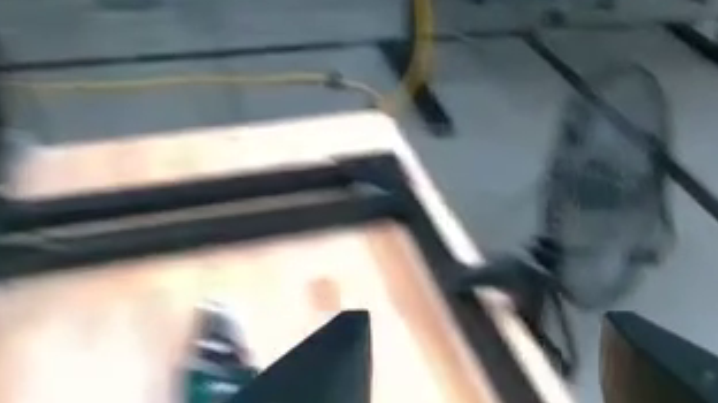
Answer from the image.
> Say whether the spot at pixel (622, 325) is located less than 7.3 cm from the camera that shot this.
No.
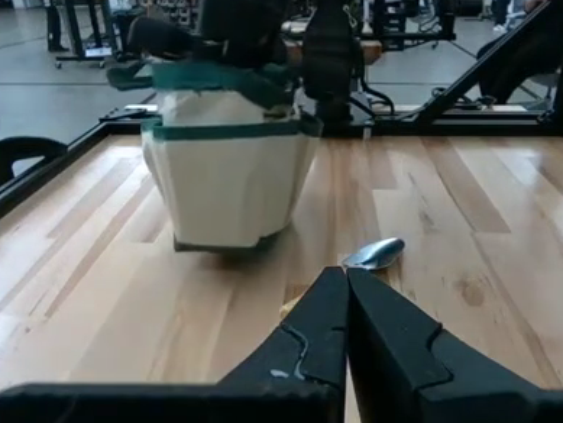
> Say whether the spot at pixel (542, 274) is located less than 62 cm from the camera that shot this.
Yes.
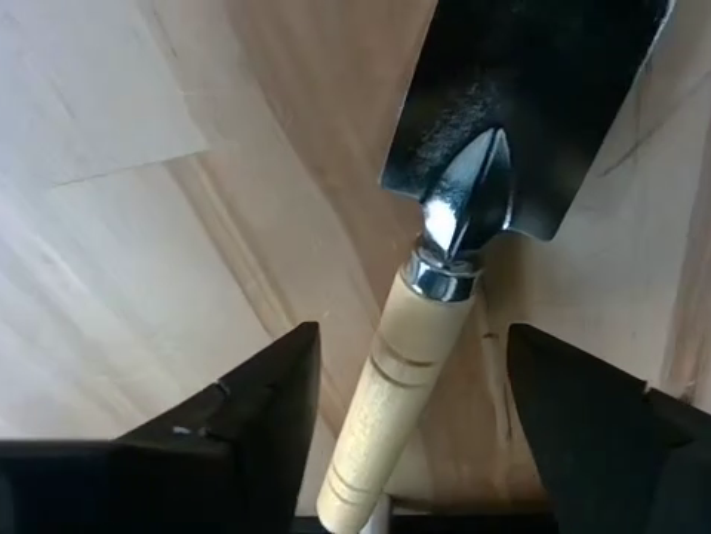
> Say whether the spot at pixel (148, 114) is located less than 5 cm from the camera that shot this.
No.
